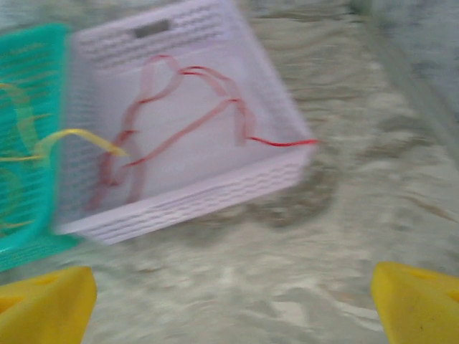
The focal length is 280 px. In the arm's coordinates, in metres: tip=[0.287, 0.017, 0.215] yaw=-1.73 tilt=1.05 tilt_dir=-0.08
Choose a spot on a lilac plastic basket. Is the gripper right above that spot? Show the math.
Lilac plastic basket: at (194, 196)
Going straight down, the gripper lands at: (265, 332)
Offset right in the image ≈ -0.054 m
Offset up in the image ≈ 0.110 m
Image right, in the arm's axes = (cos(yaw), sin(yaw)) = (cos(-1.73), sin(-1.73)) = (-0.159, -0.987)
Image up, in the arm's axes = (-sin(yaw), cos(yaw)) = (0.987, -0.159)
Move = offset right · image right + offset up · image up = -0.054 · (-0.159, -0.987) + 0.110 · (0.987, -0.159) = (0.117, 0.036) m
Target = tip + move = (0.287, 0.017) + (0.117, 0.036) = (0.404, 0.053) m
Length of the move = √(0.117² + 0.036²) = 0.122 m
Lined up (within 0.02 m)? 0.122 ≥ 0.02, so no
